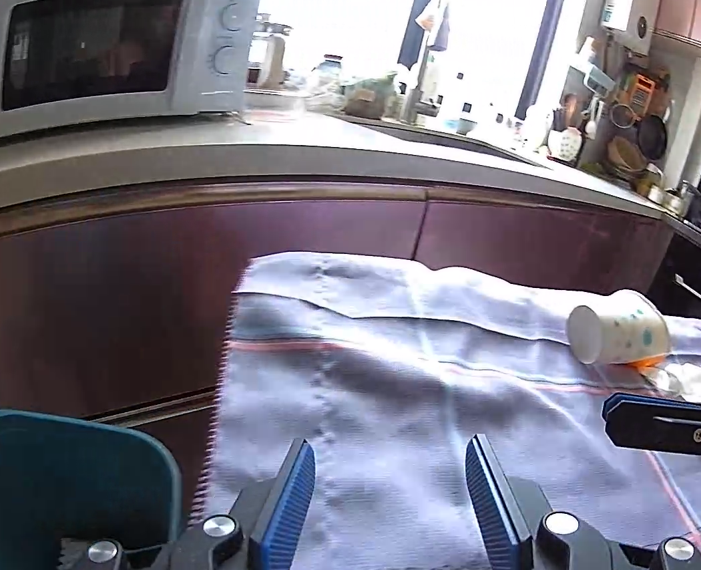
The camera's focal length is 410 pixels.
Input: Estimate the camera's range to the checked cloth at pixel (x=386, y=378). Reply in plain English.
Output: Measured from the camera, the checked cloth at pixel (x=386, y=378) is 9.4 inches away.
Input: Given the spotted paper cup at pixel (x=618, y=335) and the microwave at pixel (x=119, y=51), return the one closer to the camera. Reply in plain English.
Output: Between the spotted paper cup at pixel (x=618, y=335) and the microwave at pixel (x=119, y=51), the one more in the foreground is the spotted paper cup.
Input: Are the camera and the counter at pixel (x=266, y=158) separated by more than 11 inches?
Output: Yes
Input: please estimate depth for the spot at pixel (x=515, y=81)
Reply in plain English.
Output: Seen from the camera, the spot at pixel (x=515, y=81) lies at a depth of 61.1 inches.
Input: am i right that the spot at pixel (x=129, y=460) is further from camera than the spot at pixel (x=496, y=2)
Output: No
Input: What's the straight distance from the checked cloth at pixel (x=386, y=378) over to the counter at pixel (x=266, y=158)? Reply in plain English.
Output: Taking depth into account, the checked cloth at pixel (x=386, y=378) and the counter at pixel (x=266, y=158) are 13.3 inches apart.
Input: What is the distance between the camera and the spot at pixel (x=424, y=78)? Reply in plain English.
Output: The spot at pixel (x=424, y=78) sits 42.7 inches from the camera.
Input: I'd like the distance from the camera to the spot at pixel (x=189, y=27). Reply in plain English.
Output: The spot at pixel (x=189, y=27) appears at a camera distance of 18.7 inches.
